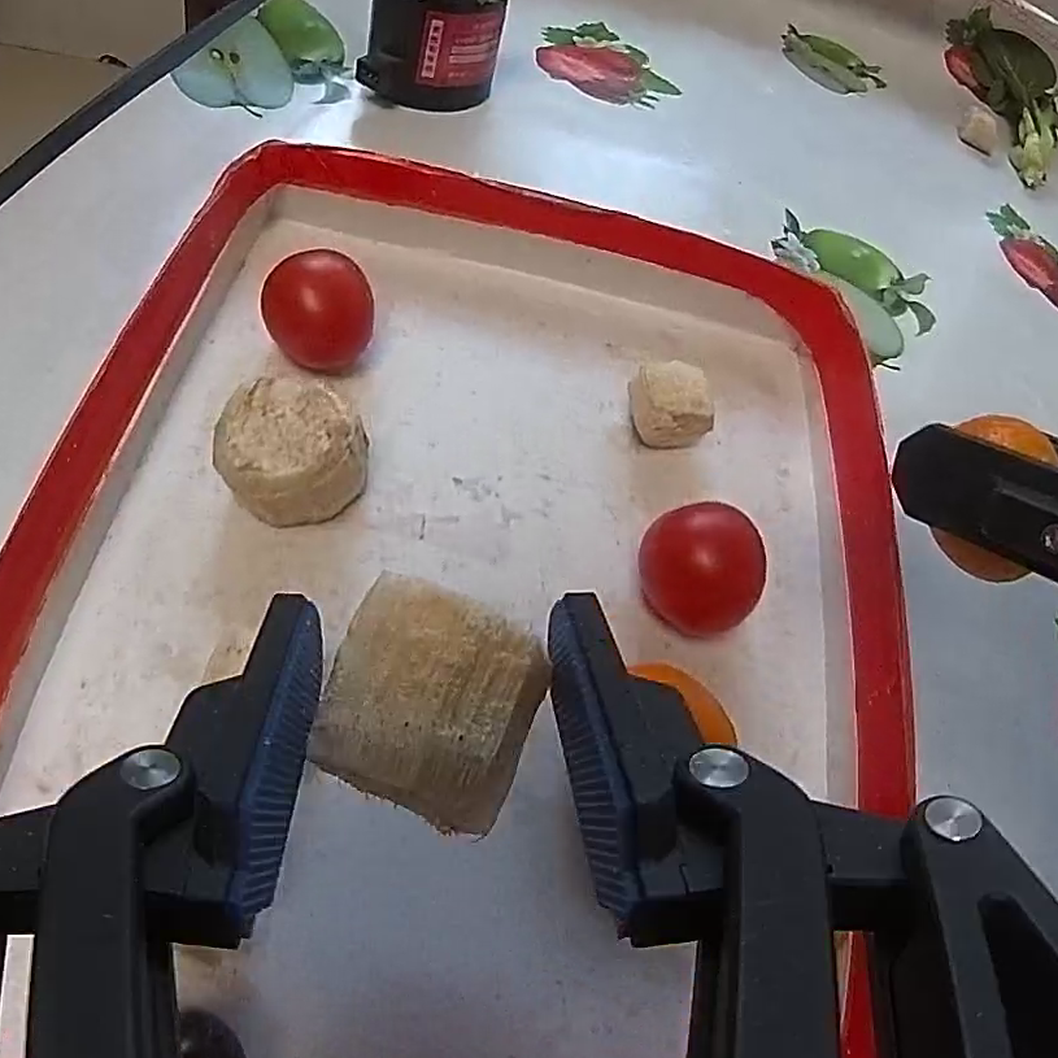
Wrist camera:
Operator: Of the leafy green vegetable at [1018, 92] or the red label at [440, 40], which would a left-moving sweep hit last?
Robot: The red label.
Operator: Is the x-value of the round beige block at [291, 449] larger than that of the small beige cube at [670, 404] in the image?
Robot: No.
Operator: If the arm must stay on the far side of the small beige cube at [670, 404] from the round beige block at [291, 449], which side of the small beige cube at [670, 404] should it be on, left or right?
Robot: Right.
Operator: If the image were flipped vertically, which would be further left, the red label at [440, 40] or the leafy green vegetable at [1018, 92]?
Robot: The red label.
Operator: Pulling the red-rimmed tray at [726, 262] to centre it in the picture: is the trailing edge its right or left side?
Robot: Right.
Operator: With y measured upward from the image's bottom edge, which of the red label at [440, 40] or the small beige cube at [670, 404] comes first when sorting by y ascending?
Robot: The small beige cube.
